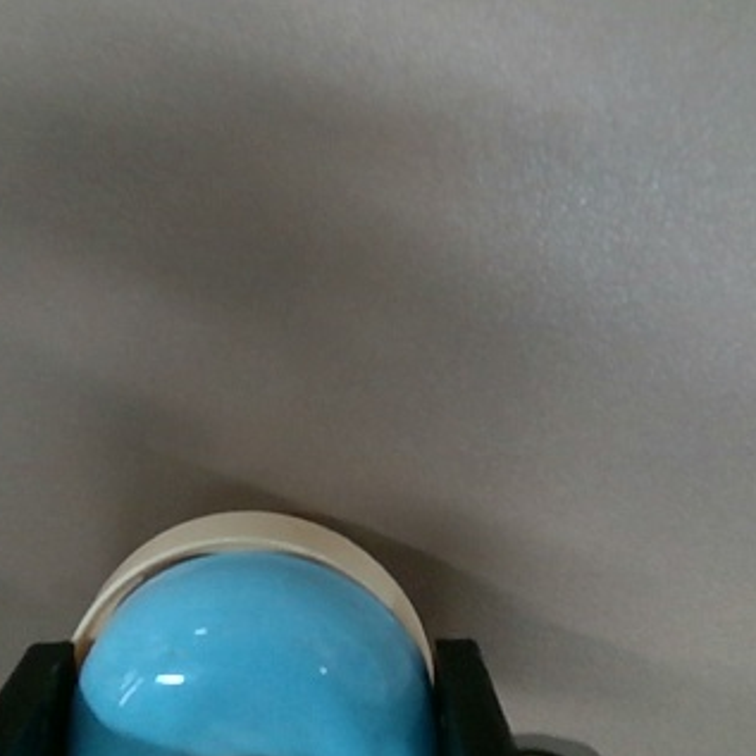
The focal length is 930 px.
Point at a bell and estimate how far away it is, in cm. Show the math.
Position in the image: (249, 726)
Endpoints: (75, 713), (432, 713)
Span in the image = 432 - 75 = 357 px
True span ≈ 5.3 cm
Distance from the camera = focal length · true span / span in the image = 930 · 5.3 / 357 = 13.8 cm
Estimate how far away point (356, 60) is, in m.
0.152
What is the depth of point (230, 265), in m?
0.159
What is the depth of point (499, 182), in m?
0.154
